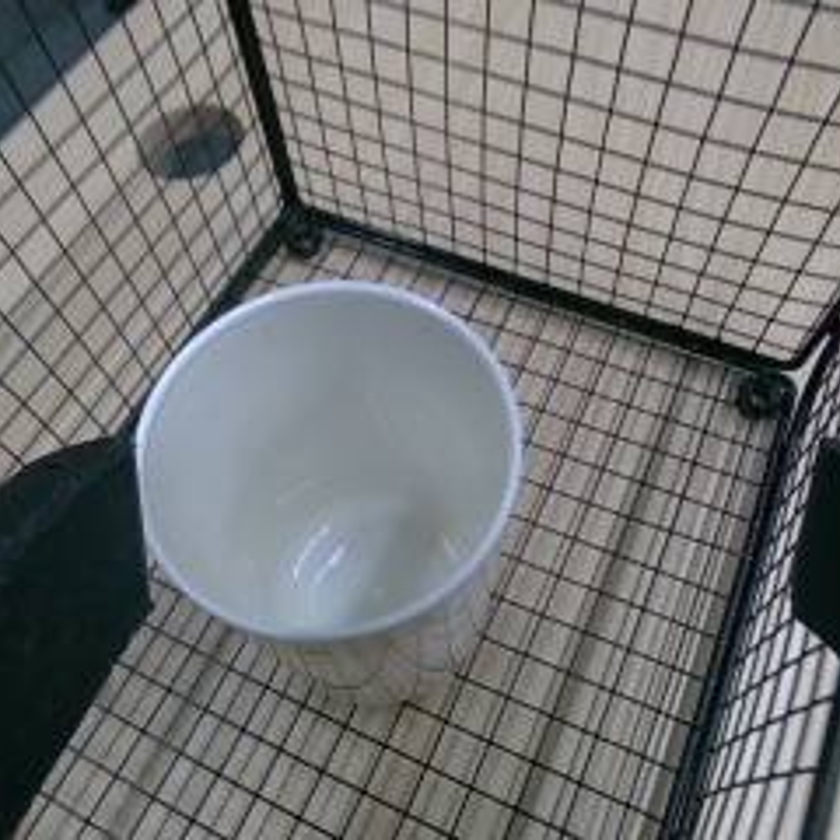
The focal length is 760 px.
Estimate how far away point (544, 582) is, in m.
0.235
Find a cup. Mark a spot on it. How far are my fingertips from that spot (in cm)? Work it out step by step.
Where the fingertips would meet: pixel (467, 470), depth ≈ 11.4 cm
Cup: pixel (334, 456), depth ≈ 22.1 cm
Ahead = object depth − fingertip depth = 22.1 − 11.4 = 10.7 cm
Right of the fingertips ≈ -2.9 cm
Down from the fingertips ≈ 0.3 cm
Straight-line distance = √(ahead² + right² + down²) = √(10.7² + (-2.9)² + 0.3²) = 11.1 cm
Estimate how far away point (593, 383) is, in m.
0.265
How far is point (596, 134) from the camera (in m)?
0.332
